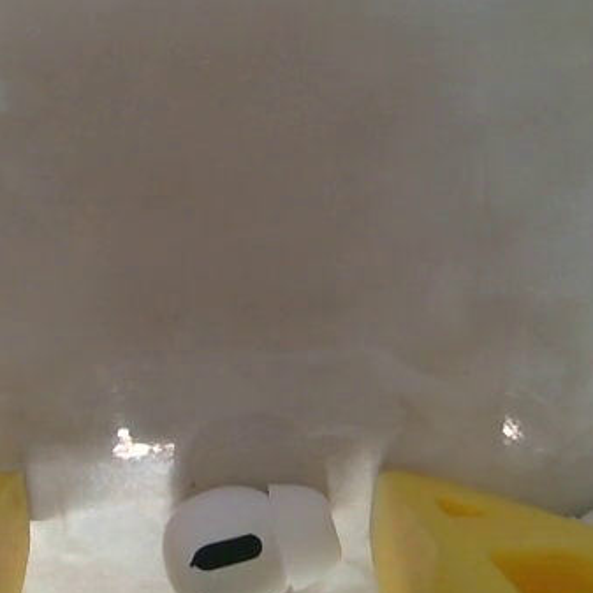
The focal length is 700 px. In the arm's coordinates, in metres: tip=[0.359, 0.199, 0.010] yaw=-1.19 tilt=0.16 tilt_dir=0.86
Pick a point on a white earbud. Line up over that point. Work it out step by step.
White earbud: pixel (240, 544)
Going straight down, the gripper lands at: (200, 506)
Offset right in the picture ~ 0.006 m
Offset up in the picture ~ 0.003 m
Picture right, in the arm's axes = (cos(yaw), sin(yaw)) = (cos(-1.19), sin(-1.19)) = (0.372, -0.928)
Picture up, in the arm's axes = (-sin(yaw), cos(yaw)) = (0.928, 0.372)
Move = offset right * picture right + offset up * picture up = 0.006 * (0.372, -0.928) + 0.003 * (0.928, 0.372) = (0.005, -0.004) m
New position = tip + move = (0.359, 0.199) + (0.005, -0.004) = (0.364, 0.195) m
Distance to move = sqrt(0.005**2 + (-0.004)**2) = 0.006 m
Lined up already (within 0.02 m)? 0.006 < 0.02, so yes
